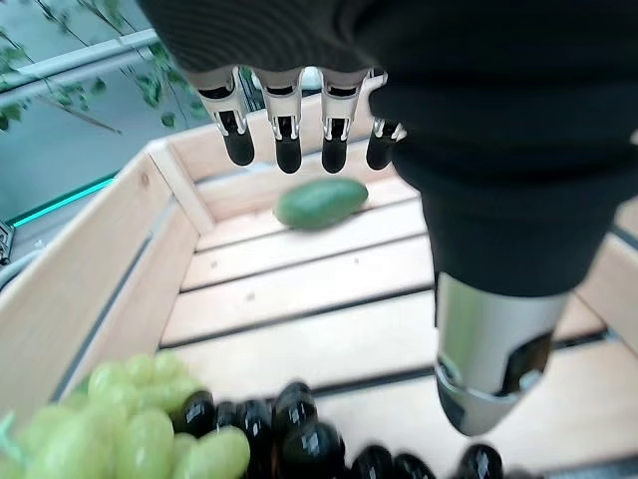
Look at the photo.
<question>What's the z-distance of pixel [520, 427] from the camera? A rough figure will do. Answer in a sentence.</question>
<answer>In this image, the depth of pixel [520, 427] is roughly 0.17 meters.</answer>
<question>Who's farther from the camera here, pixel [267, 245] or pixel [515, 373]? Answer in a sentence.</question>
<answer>Between pixel [267, 245] and pixel [515, 373], the one lying at greater depth is pixel [267, 245].</answer>
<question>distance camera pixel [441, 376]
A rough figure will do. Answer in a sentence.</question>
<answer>From the lens, pixel [441, 376] is about 0.09 meters away.</answer>
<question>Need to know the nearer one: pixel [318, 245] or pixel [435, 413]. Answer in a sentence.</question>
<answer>Of pixel [318, 245] and pixel [435, 413], the lower depth value goes to pixel [435, 413].</answer>
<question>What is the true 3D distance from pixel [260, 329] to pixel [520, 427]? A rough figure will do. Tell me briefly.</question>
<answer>Straight-line distance, pixel [260, 329] to pixel [520, 427]: 0.19 meters.</answer>
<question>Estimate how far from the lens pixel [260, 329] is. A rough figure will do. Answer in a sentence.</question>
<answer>The z-distance from the camera to pixel [260, 329] is 0.27 meters.</answer>
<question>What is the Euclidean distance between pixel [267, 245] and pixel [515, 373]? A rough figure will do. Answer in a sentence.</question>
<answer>Pixel [267, 245] and pixel [515, 373] are 0.31 meters apart.</answer>
